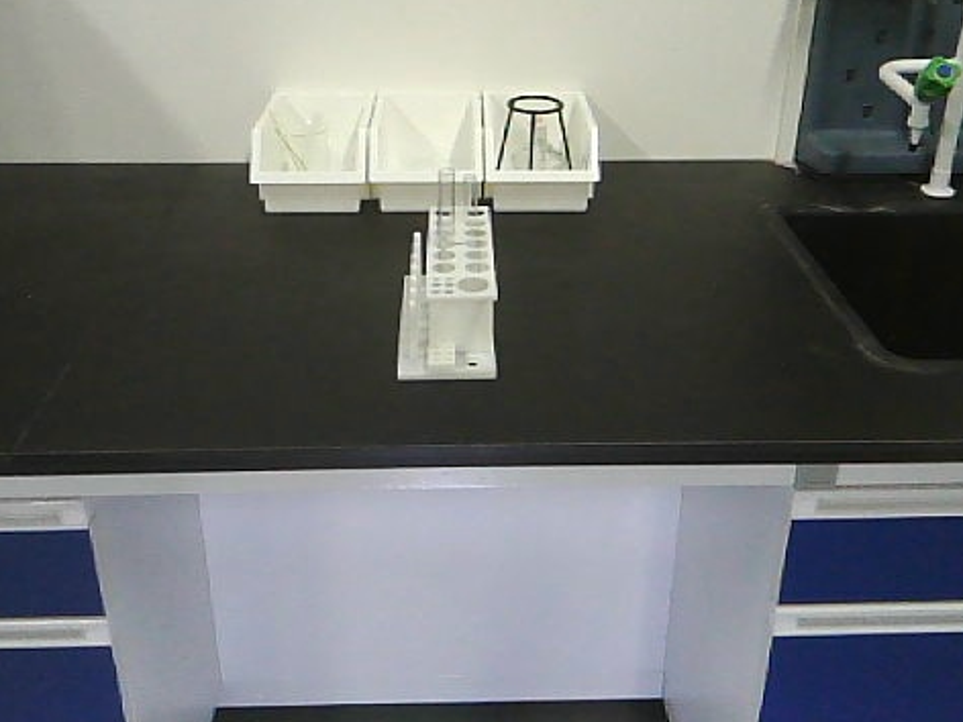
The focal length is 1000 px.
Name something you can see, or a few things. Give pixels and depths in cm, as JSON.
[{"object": "clear glass beaker", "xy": [307, 135], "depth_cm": 151.7}, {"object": "large clear test tube", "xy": [447, 221], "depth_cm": 106.4}, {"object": "clear glass erlenmeyer flask", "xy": [533, 141], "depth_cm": 145.0}, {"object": "white gooseneck lab faucet", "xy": [941, 80], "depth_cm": 117.9}, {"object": "black wire tripod stand", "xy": [529, 105], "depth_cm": 151.2}, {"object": "white test tube rack", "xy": [445, 302], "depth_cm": 97.6}]
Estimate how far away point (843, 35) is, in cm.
147.8
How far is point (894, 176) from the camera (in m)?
1.483
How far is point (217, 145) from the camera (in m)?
1.546
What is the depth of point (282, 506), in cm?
138.8
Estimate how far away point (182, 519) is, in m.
1.282
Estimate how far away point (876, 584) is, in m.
1.008
